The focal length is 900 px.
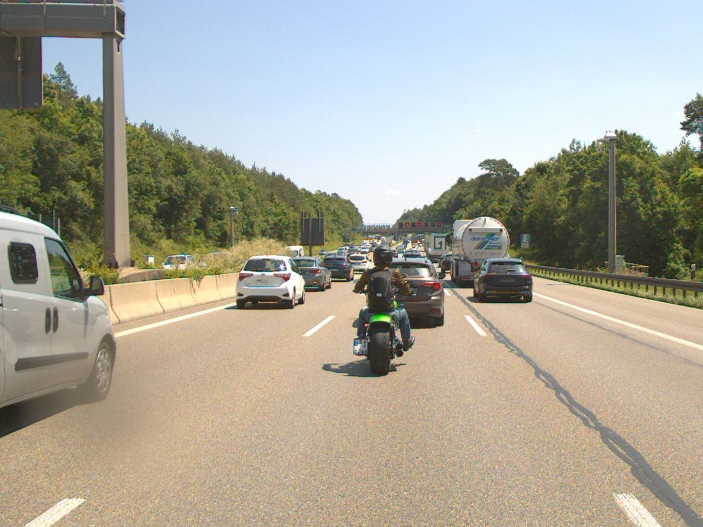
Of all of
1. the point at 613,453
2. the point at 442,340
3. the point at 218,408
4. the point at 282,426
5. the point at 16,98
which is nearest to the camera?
the point at 613,453

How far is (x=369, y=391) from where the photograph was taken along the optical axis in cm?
1037

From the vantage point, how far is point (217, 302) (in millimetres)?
29996

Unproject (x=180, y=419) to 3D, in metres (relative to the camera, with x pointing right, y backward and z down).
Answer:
(-1.58, -8.56, 1.39)

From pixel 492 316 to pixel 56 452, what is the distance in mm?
17124

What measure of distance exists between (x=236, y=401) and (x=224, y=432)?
5.85 feet

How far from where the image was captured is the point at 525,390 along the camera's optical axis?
33.8 feet

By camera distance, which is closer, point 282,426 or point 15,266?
point 15,266

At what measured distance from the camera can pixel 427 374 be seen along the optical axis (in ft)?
38.4

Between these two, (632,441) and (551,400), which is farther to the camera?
(551,400)

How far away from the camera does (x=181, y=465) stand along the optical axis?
266 inches

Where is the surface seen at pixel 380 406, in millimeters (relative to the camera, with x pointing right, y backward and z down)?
(307, -9242, 1402)

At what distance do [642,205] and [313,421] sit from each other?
70.9 meters

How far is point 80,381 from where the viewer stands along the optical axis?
9009 mm

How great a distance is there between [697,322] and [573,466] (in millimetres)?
16171

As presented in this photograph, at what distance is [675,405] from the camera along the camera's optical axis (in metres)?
9.19

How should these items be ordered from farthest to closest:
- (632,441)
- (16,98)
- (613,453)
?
(16,98) > (632,441) > (613,453)

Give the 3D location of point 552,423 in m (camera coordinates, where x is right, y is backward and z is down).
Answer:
(1.86, -8.22, 1.42)

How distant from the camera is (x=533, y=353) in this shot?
14.2 metres

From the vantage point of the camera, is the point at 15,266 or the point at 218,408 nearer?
the point at 15,266

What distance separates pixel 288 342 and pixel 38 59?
13083mm

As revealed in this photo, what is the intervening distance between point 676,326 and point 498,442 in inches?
542

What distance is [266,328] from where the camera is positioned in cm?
1944
